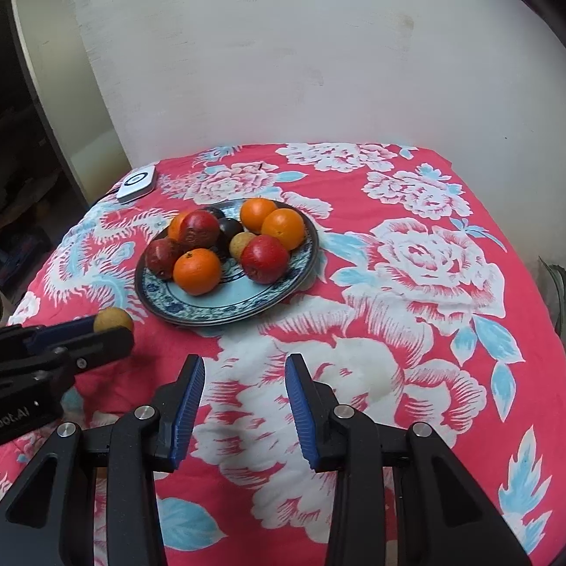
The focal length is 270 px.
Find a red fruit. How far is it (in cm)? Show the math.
Position in the image: (263, 258)
Endpoints: (248, 243), (281, 276)
Size in the image = √((281 - 248)² + (276 - 243)²) = 47 px
Real size ≈ 3.0 cm
Distance = focal length × real size / size in the image = 270 × 3.0 / 47 = 17.2 cm
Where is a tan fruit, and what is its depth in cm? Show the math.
Position in the image: (239, 240)
Endpoints: (231, 256), (247, 232)
Size in the image = √((247 - 231)² + (256 - 232)²) = 29 px
Real size ≈ 2.1 cm
Distance = focal length × real size / size in the image = 270 × 2.1 / 29 = 19.6 cm
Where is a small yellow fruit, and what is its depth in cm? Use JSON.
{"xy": [111, 317], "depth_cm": 14.4}
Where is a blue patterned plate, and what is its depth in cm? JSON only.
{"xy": [237, 297], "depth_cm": 18.2}
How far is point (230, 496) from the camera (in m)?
0.103
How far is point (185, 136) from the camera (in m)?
0.397
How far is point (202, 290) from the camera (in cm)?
18.0
